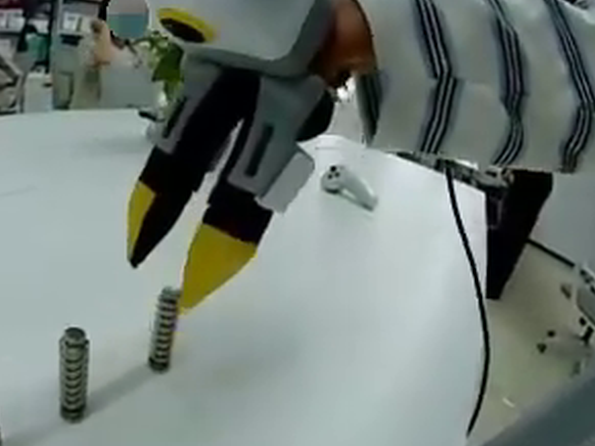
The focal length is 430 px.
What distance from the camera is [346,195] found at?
0.883 m

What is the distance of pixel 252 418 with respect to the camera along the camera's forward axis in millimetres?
246

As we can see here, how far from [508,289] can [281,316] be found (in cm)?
349.8

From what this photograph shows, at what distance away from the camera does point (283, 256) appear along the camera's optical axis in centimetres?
49.7

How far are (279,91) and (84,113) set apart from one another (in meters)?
1.182

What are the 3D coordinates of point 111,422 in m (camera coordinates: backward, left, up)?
(-0.206, 0.100, -0.111)

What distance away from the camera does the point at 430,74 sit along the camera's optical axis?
21.6cm

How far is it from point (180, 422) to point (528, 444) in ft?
0.757

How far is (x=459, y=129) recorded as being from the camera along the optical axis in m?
0.233

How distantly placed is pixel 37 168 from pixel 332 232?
1.519 ft

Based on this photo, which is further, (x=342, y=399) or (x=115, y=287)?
(x=115, y=287)

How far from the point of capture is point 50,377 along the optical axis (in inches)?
8.65

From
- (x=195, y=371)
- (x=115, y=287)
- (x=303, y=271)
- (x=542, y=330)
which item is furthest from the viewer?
(x=542, y=330)

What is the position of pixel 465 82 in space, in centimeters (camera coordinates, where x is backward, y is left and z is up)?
(-21.7, -9.5, 7.7)

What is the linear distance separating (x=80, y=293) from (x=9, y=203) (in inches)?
9.00

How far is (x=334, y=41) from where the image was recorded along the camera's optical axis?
0.203 m

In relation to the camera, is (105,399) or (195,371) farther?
(195,371)

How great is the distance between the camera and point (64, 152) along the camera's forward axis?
2.311ft

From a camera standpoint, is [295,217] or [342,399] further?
[295,217]

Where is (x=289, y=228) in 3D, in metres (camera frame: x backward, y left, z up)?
(-0.596, 0.011, -0.007)

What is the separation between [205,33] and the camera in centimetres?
16.9

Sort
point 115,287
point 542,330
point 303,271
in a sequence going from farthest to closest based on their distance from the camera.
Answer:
point 542,330
point 303,271
point 115,287
